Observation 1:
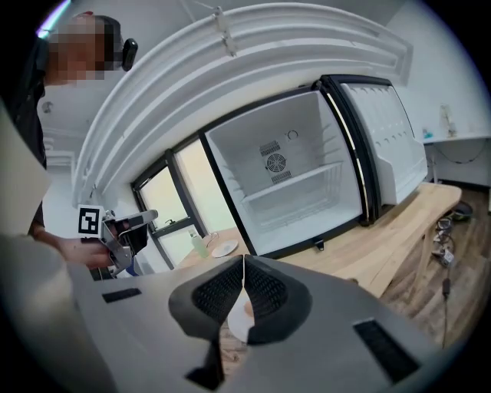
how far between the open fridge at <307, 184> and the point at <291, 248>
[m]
~0.301 m

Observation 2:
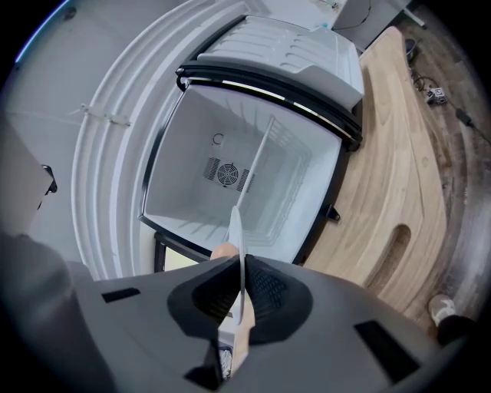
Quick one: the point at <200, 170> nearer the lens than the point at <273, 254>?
No

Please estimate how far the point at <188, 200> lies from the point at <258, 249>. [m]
~0.336 m

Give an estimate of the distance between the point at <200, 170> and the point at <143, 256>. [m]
~1.344 m

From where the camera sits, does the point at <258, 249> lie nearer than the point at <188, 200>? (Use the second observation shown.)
Yes

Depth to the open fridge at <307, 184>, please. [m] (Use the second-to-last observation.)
~0.488 m

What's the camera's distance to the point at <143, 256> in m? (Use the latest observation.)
~0.974 m

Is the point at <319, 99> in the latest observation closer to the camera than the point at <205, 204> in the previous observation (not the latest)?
Yes

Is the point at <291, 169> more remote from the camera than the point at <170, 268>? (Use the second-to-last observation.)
No

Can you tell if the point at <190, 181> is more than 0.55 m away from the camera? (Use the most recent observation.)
No

